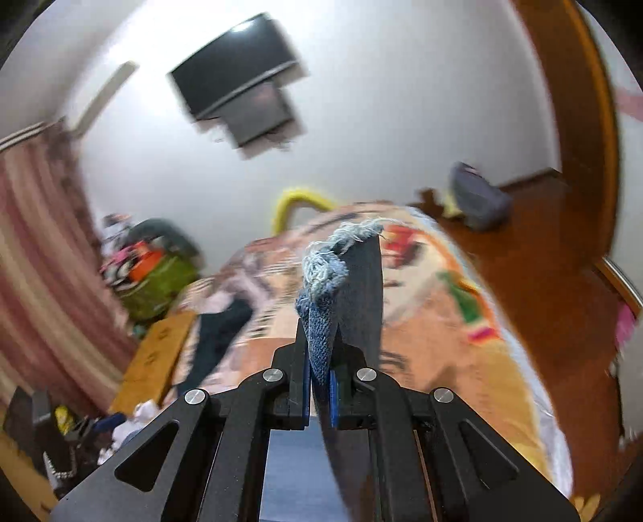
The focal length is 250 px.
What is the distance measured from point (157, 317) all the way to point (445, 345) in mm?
1987

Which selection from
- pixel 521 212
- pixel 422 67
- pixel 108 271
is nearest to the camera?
pixel 422 67

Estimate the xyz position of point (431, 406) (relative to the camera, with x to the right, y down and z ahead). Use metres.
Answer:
(0.036, 0.043, 0.062)

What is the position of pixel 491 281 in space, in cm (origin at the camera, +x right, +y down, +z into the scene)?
(85.2, 7.0, 97.4)

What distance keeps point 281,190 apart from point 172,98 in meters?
1.049

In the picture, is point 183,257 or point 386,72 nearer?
point 386,72

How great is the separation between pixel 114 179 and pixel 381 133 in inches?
82.48

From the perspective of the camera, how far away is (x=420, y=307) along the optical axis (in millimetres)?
435

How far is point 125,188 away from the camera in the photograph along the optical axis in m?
1.539

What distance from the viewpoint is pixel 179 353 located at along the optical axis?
0.791m

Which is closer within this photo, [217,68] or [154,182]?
[217,68]

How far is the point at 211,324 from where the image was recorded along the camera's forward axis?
718 mm

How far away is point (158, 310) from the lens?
5.308 feet

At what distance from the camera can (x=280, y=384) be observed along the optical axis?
76 mm

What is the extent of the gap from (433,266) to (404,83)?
4.305 feet

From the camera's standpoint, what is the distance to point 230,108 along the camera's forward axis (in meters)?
1.206

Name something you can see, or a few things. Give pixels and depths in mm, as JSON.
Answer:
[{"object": "frayed hem", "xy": [321, 273], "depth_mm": 84}]

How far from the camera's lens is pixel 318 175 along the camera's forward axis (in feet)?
4.935
